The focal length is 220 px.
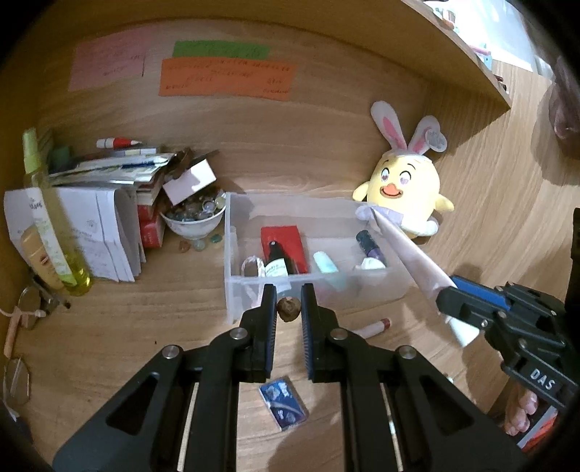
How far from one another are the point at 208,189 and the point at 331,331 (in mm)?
316

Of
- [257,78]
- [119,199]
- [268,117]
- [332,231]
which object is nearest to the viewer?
[119,199]

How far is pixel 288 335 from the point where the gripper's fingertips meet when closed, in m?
0.13

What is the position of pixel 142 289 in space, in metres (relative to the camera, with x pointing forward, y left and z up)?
(0.237, 0.190, -0.070)

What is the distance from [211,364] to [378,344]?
0.24 metres

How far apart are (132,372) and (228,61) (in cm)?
41.9

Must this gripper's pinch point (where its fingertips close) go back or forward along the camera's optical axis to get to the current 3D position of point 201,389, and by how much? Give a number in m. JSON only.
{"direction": "back", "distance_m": 0.080}

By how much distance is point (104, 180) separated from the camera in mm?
180

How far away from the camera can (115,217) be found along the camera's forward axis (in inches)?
7.06

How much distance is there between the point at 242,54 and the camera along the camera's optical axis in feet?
0.83

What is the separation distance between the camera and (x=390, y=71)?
325mm

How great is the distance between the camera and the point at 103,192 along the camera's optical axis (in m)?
0.16

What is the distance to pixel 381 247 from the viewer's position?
0.36 meters

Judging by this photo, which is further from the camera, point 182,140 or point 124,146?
point 182,140

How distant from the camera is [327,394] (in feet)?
0.59

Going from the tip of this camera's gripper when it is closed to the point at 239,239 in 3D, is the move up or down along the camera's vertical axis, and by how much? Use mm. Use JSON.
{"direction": "up", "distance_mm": 27}

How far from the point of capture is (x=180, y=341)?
19.8cm

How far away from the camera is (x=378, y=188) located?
1.315ft

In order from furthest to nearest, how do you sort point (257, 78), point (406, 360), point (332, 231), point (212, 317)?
point (332, 231) > point (257, 78) > point (212, 317) > point (406, 360)

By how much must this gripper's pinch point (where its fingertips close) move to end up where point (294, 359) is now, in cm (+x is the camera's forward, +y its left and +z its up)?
(7.9, -0.5, -9.7)

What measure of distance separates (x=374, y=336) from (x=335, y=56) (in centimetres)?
43.9

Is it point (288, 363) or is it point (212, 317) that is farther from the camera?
point (212, 317)

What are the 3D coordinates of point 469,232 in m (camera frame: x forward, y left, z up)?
(0.333, -0.353, 0.003)

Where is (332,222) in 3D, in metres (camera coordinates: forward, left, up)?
(0.382, -0.074, 0.022)

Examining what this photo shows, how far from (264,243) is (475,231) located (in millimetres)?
394

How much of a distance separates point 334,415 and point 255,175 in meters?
0.38

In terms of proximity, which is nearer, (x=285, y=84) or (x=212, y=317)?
(x=212, y=317)
